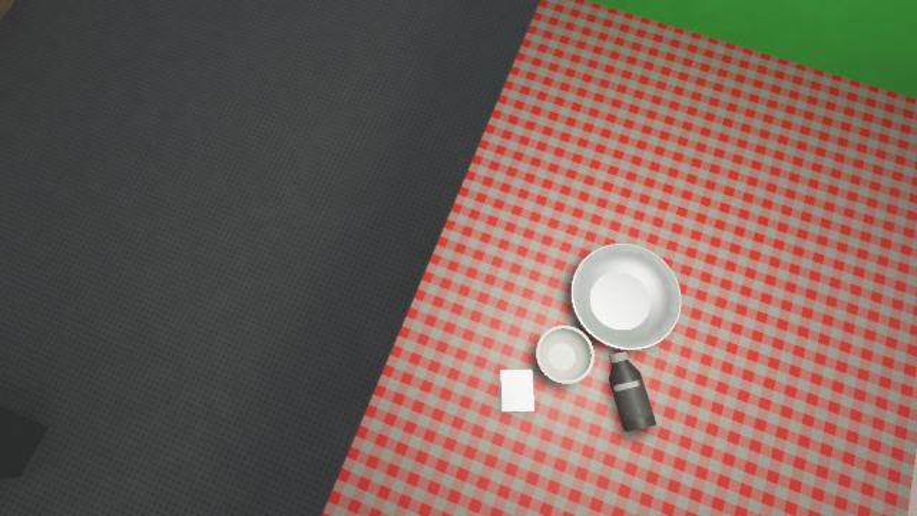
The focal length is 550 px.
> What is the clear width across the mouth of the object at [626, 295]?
17.7 centimetres
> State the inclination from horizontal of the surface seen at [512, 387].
0 degrees
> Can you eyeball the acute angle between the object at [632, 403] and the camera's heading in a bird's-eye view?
9 degrees
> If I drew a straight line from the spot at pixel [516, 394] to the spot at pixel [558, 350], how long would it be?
10.4 centimetres
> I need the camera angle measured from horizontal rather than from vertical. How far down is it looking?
73 degrees
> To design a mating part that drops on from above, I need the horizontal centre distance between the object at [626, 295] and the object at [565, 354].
14.3 centimetres
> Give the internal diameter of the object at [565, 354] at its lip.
8.5 centimetres
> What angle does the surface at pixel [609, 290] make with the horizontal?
0 degrees
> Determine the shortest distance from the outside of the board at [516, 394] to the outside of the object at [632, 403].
12.3 centimetres
